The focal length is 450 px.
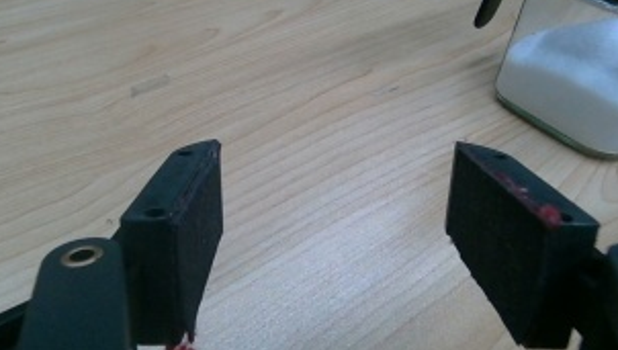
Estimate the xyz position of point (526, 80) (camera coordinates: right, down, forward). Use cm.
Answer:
(10.4, -4.5, 21.2)

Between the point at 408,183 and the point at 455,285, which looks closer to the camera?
the point at 455,285

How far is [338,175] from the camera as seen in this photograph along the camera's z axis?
0.192m

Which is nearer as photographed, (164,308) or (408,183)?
(164,308)

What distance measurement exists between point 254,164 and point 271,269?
0.175 ft

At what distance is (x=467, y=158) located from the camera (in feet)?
0.305

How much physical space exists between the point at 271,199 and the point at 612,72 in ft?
0.493

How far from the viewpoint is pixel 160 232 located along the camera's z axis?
0.228 feet

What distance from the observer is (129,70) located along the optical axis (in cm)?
24.4

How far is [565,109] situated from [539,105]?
0.013 m

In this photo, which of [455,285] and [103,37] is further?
[103,37]

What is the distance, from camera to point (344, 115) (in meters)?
0.222

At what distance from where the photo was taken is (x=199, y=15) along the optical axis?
29.5cm

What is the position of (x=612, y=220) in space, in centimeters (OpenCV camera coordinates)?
(11.9, 1.8, 17.9)

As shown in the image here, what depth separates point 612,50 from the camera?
0.180 m

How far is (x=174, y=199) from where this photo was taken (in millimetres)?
75

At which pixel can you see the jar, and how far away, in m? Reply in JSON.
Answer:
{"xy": [610, 58], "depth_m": 0.183}

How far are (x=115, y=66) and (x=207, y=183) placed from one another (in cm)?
19.3
